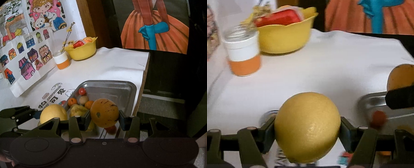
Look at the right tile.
> Checking: how far is the point at 384,71 from my camera right now (cm)?
37.6 cm
> Estimate depth: the yellow lemon at 307,127. Give it in cm.
11.4 cm
> Is the tray at 372,101 in excess of 60 cm from the lens? Yes or no?
no
> Judging from the image, how far is the tray at 372,101 from the orange fruit at 406,78 (cm)?
15.1 cm
